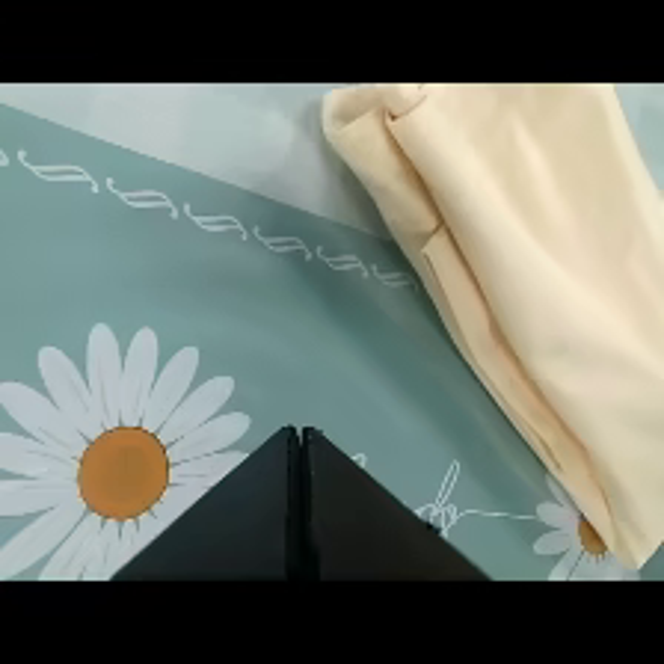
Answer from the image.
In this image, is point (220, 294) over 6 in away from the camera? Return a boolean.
True
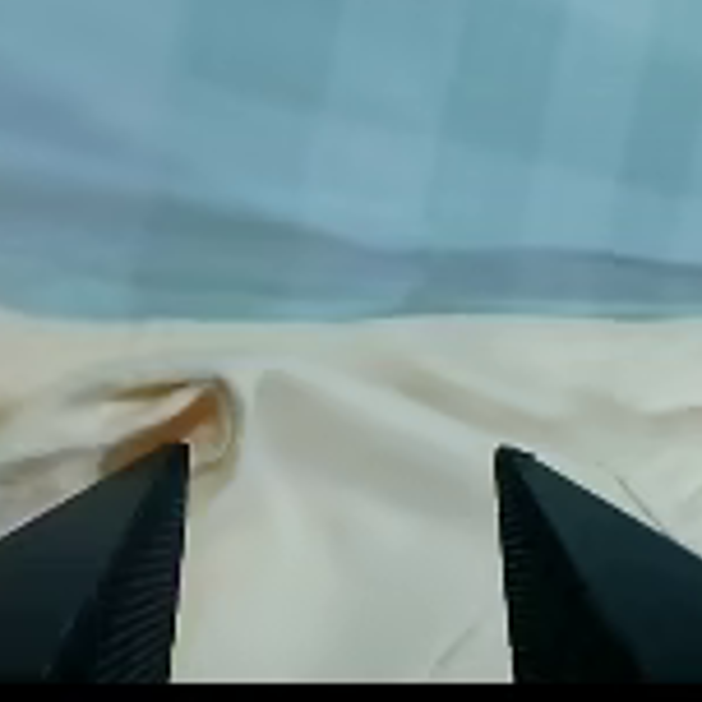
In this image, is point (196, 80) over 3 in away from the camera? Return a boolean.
True
